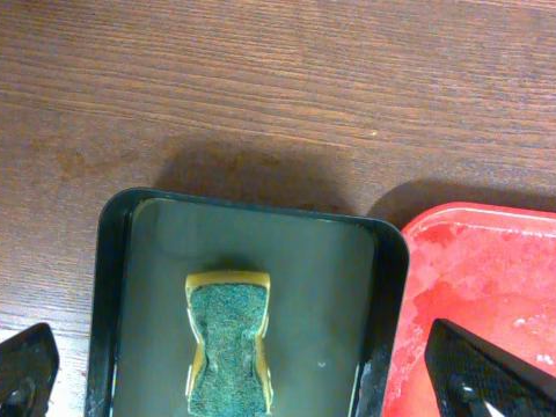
Input: Down or up: in the picture, where is the red tray at 512,270 compared with the sponge at 228,386?
[A] down
[B] up
Output: [B]
Input: Is the claw hovering to the right of the red tray at 512,270?
[A] Yes
[B] No
Output: [B]
Input: which direction does the red tray at 512,270 need to be dragged to reach the sponge at 228,386, right or left?
[A] right
[B] left
Output: [B]
Input: i'm wondering: would 30 centimetres forward take the fingertips past the red tray at 512,270?
[A] No
[B] Yes
Output: [B]
